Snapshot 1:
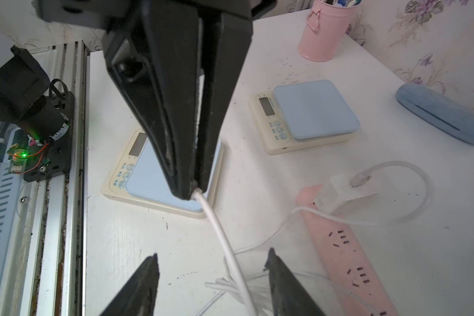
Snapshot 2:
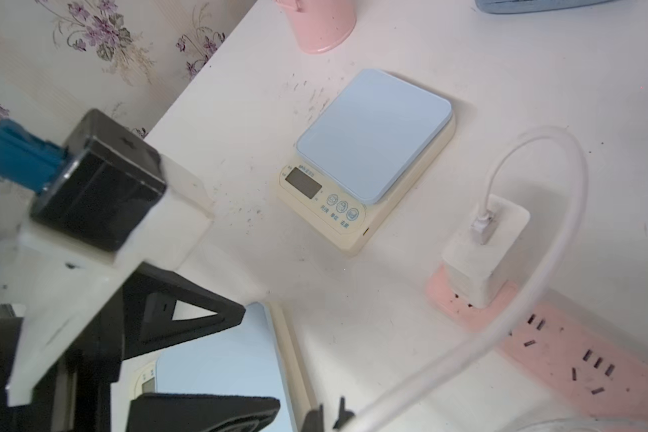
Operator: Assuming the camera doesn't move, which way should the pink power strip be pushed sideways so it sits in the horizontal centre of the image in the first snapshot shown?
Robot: Left.
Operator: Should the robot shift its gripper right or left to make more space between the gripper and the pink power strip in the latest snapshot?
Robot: Left.
